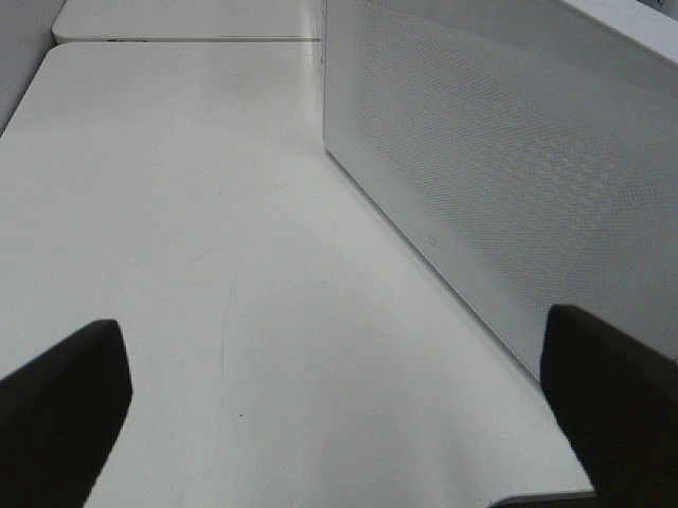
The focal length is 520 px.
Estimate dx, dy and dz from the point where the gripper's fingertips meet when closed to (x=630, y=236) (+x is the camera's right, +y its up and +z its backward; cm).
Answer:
(15.3, 2.9, -15.4)

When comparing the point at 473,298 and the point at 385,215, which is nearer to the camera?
the point at 473,298

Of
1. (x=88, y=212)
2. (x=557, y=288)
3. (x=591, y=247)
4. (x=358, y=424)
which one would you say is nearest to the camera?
(x=591, y=247)

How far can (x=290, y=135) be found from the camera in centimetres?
58.0

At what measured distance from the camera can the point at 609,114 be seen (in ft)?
0.852

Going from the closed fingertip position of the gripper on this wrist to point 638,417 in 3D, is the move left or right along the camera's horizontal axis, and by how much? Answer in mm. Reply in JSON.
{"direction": "right", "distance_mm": 51}

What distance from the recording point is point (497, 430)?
36.6cm

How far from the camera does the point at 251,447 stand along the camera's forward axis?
1.163 feet

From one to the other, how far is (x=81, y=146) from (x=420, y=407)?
0.438m

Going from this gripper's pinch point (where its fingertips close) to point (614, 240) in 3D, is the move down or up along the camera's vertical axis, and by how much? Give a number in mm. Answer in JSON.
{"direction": "up", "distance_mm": 26}

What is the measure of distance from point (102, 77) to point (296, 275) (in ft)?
1.298

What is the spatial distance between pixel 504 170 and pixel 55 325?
0.356 m

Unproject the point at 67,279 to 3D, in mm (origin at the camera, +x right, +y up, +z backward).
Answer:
(-227, -41, -444)

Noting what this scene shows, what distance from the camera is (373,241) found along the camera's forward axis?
0.479m

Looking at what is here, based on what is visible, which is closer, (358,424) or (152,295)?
(358,424)

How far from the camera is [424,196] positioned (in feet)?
1.407

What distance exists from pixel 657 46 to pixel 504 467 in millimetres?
267

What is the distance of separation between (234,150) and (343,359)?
27.1 cm

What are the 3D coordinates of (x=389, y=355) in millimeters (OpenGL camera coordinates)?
(40, -96, -402)

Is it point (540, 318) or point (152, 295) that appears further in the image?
point (152, 295)

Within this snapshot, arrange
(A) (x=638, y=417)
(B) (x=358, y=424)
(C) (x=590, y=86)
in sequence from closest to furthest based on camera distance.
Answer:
(A) (x=638, y=417) → (C) (x=590, y=86) → (B) (x=358, y=424)

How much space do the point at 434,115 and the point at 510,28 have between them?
3.65 inches

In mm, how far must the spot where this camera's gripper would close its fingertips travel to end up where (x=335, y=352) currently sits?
289

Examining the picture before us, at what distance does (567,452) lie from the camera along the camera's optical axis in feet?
1.173

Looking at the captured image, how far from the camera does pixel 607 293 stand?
0.301 metres

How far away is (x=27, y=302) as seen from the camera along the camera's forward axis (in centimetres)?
42.9

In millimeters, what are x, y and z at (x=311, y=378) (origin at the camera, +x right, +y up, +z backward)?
(-19, -109, -388)
